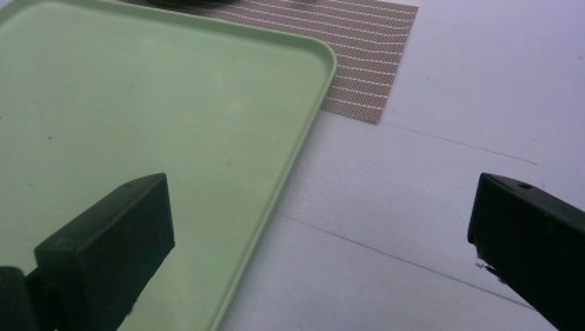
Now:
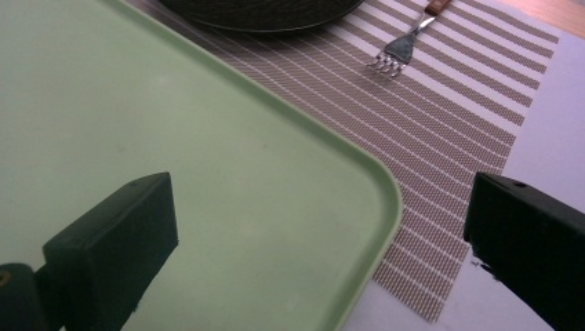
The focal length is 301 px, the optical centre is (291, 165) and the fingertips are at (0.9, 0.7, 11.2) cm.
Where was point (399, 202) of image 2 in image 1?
[334, 60]
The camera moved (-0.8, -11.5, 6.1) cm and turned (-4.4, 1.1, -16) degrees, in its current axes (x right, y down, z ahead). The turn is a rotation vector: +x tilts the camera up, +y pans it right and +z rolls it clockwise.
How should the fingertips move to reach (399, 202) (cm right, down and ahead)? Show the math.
Same point in image 1: (334, 60)
Lens distortion: small
Corrected for the turn = (334, 60) rotated by (4.4, -1.1, 16) degrees = (361, 50)
Shift in y = 50 − 202 = -152 px
Pixels from centre = 50 − 165 = -115 px
Depth = (focal length × move down − pixels from centre × move ahead) / shift = (301 × (-11.5) − (-115) × 6.1) / (-152) = (-3461.5 − (-701.5)) / (-152) = -2760 / (-152) = 18.2 cm
Right of the camera = (x − centre x) × depth / focal length = (399 − 291) × 18.2 / 301 = 6.5 cm
Down from the camera = (y − centre y) × depth / focal length = (202 − 165) × 18.2 / 301 = 2.2 cm
Offset = (right, down, depth) − fingertips = (6.5, 2.2, 18.2) − (0.9, 0.7, 11.2) = (5.6, 1.5, 7.0) cm
Would the fingertips close on that exact spot? no
